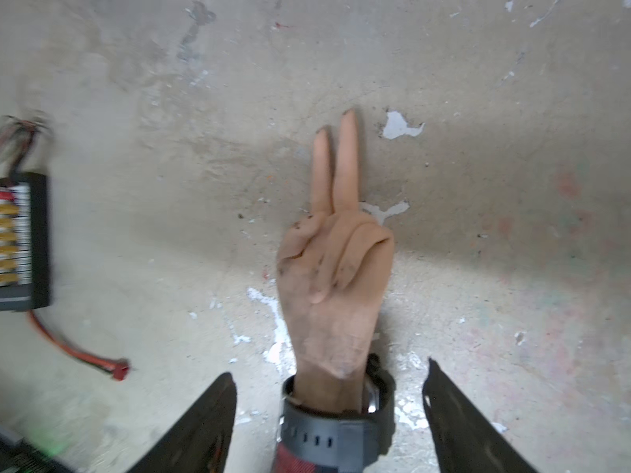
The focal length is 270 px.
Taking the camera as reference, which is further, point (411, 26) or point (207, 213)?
point (207, 213)

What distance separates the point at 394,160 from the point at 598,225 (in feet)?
0.47

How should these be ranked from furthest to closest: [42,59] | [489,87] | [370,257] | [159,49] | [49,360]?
1. [42,59]
2. [49,360]
3. [159,49]
4. [489,87]
5. [370,257]

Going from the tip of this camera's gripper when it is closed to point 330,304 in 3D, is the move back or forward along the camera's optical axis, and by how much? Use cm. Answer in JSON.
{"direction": "forward", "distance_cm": 7.4}

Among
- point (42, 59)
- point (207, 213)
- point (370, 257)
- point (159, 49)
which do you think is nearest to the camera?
point (370, 257)

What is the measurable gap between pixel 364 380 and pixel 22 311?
1.223ft

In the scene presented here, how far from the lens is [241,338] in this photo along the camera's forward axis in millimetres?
243

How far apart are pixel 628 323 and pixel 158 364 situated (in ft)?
1.24

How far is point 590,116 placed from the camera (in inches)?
6.80

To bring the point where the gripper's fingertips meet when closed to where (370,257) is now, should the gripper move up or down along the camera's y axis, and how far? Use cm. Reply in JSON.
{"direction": "up", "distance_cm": 3.8}

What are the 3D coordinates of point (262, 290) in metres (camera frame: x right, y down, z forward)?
(-0.046, 0.045, 0.239)

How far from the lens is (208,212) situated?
258 mm

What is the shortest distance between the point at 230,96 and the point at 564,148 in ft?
0.90

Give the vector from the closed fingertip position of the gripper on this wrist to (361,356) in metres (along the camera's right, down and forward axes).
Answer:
(0.023, 0.018, 0.067)

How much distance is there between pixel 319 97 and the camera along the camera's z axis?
0.23 m

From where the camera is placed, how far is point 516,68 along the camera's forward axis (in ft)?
0.61

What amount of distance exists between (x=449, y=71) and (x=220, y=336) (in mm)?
284

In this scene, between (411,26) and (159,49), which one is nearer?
(411,26)

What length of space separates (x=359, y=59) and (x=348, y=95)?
30 millimetres

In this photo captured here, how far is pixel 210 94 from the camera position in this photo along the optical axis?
0.26 meters

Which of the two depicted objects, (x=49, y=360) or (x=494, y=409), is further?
(x=49, y=360)

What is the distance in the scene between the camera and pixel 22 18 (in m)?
0.34

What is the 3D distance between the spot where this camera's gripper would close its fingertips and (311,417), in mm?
64

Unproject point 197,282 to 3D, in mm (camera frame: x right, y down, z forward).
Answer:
(-111, 41, 258)

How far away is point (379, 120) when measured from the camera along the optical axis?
0.21 m

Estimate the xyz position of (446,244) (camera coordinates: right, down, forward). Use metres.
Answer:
(0.099, 0.006, 0.196)

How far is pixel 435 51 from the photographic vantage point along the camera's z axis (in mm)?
203
